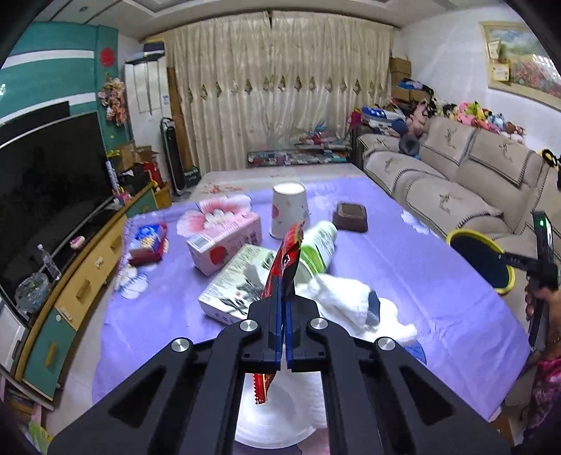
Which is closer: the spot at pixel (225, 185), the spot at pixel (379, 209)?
The spot at pixel (379, 209).
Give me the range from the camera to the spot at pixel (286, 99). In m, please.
2.41m.
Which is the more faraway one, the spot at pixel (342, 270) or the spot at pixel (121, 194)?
The spot at pixel (121, 194).
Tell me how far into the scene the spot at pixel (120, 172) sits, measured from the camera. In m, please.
1.54m.
